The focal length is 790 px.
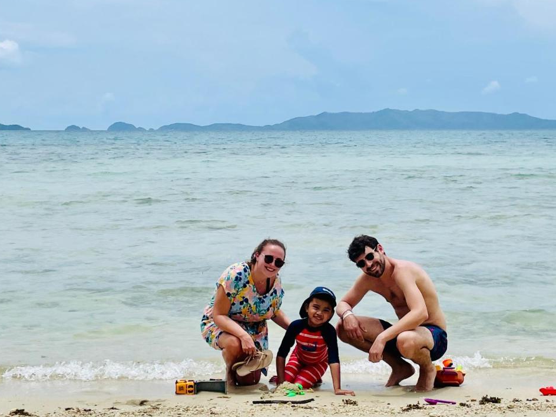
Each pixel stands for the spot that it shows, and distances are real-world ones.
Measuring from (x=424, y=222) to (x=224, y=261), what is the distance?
4638 millimetres

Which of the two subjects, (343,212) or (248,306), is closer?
(248,306)

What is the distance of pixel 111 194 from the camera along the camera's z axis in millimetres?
19454

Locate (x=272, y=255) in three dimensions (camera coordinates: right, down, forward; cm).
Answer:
(-4, 32, 535)

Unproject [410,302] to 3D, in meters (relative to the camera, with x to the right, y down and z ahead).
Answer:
(0.92, 0.65, 5.49)

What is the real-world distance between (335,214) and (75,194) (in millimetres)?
7268

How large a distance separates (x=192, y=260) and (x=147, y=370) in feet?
14.1

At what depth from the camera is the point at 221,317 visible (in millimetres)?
5570

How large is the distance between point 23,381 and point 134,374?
84 centimetres

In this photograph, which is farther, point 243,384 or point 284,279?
point 284,279

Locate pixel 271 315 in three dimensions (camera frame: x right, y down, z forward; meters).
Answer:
(-0.04, 0.77, 5.70)

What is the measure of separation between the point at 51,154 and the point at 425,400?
39.5 m

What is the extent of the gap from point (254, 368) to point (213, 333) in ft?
1.37

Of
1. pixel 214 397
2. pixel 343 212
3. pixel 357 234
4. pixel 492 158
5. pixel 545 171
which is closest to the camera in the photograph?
pixel 214 397

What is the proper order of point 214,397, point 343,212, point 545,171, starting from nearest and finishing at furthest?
point 214,397 < point 343,212 < point 545,171

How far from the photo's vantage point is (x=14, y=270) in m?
10.0

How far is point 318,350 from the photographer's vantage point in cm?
569

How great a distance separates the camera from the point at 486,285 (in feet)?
29.6

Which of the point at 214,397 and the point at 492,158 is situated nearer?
the point at 214,397

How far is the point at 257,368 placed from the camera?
558cm

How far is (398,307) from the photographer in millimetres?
5849

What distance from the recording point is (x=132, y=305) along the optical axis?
27.4ft

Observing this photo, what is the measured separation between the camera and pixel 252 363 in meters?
5.59
